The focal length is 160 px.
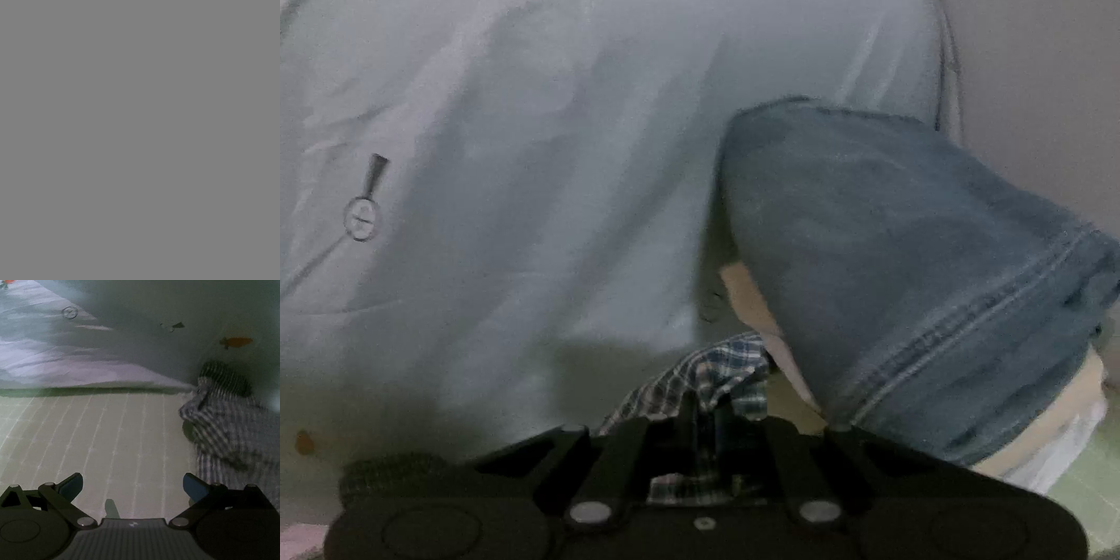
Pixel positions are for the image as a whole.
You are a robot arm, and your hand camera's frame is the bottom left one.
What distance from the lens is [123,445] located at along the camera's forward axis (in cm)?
24.3

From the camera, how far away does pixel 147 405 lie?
0.311 metres

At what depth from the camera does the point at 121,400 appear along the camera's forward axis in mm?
318

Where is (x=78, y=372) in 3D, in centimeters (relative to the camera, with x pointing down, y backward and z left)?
(-10.3, -31.2, 12.9)

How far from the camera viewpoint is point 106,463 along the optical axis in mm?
220

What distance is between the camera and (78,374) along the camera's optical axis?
1.026 ft

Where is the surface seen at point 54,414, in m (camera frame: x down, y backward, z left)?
(-0.014, -0.283, 0.167)

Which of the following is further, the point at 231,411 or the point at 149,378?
the point at 149,378

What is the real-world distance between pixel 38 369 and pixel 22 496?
0.316m

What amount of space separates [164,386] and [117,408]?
0.118 m

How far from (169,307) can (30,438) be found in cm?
35.0

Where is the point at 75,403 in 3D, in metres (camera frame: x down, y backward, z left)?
(-0.035, -0.306, 0.131)

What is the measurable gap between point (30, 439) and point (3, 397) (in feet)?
0.752

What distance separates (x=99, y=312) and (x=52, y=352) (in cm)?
13.0

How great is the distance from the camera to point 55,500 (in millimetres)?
68

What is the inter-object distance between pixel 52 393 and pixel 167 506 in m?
0.332

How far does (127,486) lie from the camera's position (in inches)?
7.81

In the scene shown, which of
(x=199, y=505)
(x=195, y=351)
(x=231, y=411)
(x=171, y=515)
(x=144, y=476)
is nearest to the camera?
(x=199, y=505)

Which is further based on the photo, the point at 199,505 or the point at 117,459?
the point at 117,459

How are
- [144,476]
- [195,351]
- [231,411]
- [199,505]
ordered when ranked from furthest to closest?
1. [195,351]
2. [231,411]
3. [144,476]
4. [199,505]

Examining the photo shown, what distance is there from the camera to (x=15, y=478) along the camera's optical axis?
184mm

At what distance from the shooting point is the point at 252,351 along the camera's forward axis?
0.281 meters

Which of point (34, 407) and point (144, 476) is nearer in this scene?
point (144, 476)
